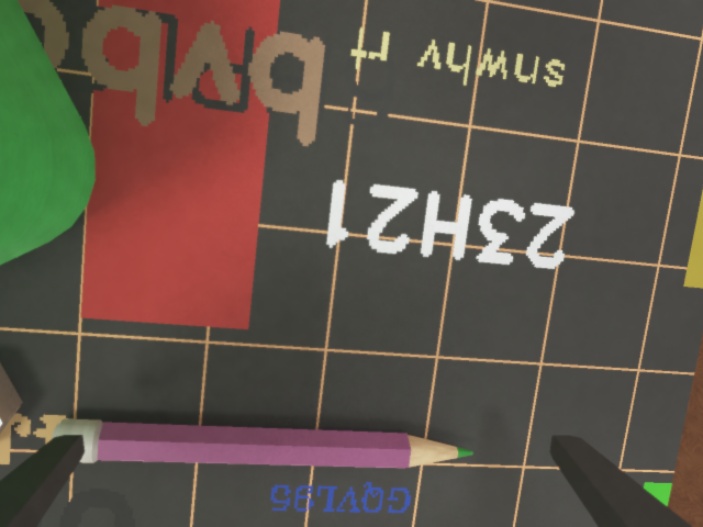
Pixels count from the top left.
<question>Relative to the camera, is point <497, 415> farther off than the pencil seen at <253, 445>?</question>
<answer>yep</answer>
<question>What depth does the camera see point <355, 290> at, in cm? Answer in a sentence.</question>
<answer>In camera coordinates, point <355, 290> has a depth of 11.8 centimeters.</answer>
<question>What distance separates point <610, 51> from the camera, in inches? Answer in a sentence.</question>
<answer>The camera sees point <610, 51> at a depth of 4.9 inches.</answer>
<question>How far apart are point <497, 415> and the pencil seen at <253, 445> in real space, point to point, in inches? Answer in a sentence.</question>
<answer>Measured point to point, point <497, 415> and the pencil seen at <253, 445> are 2.3 inches apart.</answer>
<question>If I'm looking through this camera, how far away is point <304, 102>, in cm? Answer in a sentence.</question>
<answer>The range from the camera to point <304, 102> is 11.0 centimeters.</answer>
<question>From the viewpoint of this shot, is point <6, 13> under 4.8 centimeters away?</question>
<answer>nope</answer>
